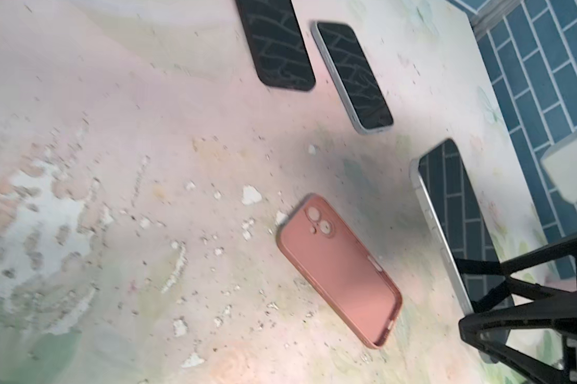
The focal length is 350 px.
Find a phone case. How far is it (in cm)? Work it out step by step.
Location: (339, 268)
Endpoints: (291, 211), (393, 325)
Apparent size = √((393 - 291)² + (325 - 211)²) = 153 px
True size ≈ 15.5 cm
Depth = focal length × true size / apparent size = 350 × 15.5 / 153 = 35.5 cm
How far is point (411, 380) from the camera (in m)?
0.36
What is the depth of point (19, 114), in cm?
23.6
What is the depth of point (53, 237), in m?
0.23
